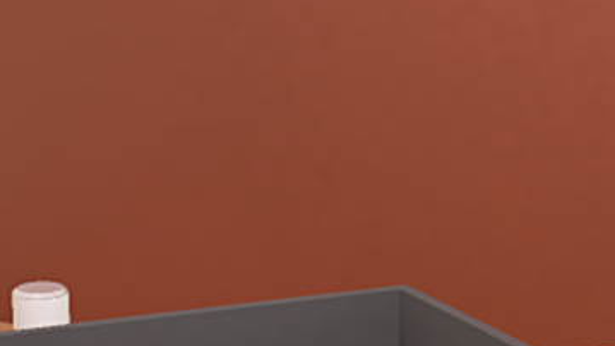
Can you tell how far the surface at (x=23, y=295) is from the camera? about 1.53 m
Can you tell how far the surface at (x=43, y=290) is from the camera? about 1.54 m
Can you tell how far the surface at (x=167, y=341) is from the camera? about 1.50 m
